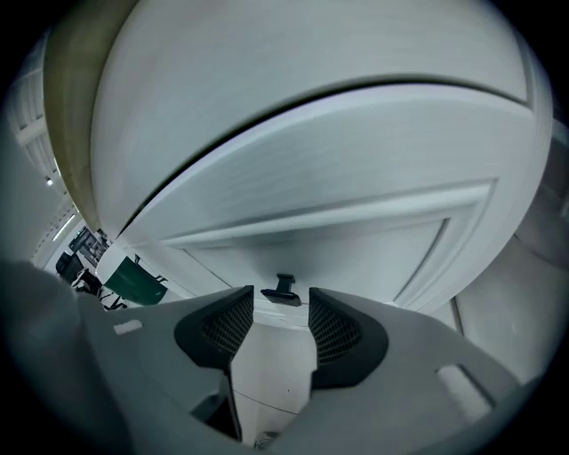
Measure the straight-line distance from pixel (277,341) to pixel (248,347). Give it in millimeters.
Approximately 152 mm
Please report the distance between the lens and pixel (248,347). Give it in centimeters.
Approximately 48.1 cm
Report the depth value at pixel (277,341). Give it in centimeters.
Approximately 47.5 cm
